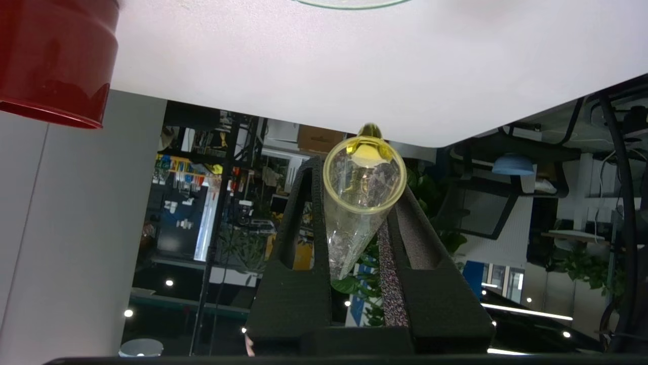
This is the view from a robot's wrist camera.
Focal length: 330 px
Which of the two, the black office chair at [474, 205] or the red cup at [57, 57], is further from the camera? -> the black office chair
